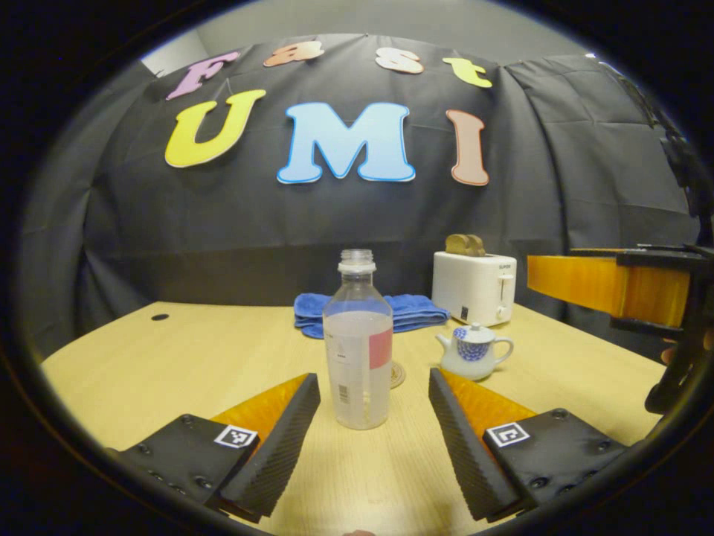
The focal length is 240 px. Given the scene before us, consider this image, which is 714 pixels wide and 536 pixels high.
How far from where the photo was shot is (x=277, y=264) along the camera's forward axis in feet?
1.968

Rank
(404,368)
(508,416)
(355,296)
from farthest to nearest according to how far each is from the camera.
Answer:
1. (404,368)
2. (355,296)
3. (508,416)

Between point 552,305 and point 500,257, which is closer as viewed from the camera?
point 500,257

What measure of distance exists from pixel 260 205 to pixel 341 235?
0.783 feet

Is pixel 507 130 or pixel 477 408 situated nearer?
pixel 477 408

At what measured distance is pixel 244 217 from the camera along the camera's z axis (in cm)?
57.7

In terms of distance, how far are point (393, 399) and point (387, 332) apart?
0.147 m

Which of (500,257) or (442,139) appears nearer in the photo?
(500,257)

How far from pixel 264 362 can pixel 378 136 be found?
67.6 cm

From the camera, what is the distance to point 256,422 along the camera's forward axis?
0.258ft

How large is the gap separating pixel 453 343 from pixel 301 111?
0.776m

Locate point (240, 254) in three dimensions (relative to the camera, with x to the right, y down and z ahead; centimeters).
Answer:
(-31.6, -4.2, 58.9)

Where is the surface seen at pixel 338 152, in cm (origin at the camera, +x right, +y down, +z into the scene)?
(-5.5, -35.2, 57.2)

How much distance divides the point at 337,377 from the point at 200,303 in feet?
2.039

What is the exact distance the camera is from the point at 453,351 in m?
0.290

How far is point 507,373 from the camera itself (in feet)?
0.925

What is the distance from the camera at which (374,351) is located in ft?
0.611

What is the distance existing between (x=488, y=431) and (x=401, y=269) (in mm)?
574

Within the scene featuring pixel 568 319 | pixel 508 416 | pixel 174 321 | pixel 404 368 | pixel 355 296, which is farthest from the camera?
pixel 568 319

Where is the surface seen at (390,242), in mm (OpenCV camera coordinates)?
(86, -76, 612)

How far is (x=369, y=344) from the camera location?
18.3 centimetres

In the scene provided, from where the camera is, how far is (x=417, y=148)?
59.3 cm

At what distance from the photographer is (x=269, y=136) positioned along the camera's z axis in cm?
56.2
